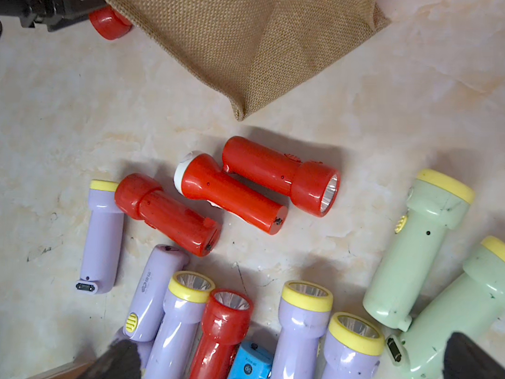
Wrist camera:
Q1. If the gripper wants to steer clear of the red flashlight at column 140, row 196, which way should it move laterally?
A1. Right

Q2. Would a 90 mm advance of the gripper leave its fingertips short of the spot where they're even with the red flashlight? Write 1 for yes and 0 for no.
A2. 1

